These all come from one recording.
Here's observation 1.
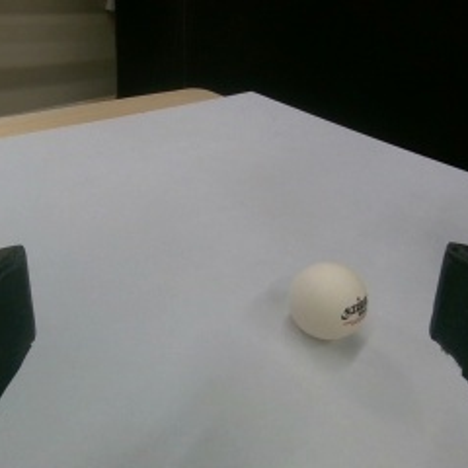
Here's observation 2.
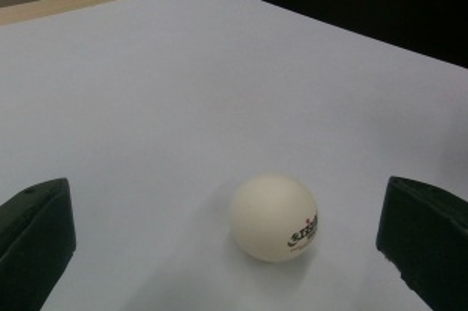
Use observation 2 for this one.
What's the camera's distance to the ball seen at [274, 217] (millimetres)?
132
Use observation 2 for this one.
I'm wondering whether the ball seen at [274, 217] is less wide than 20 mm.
Nope
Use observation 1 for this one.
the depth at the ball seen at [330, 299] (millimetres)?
204
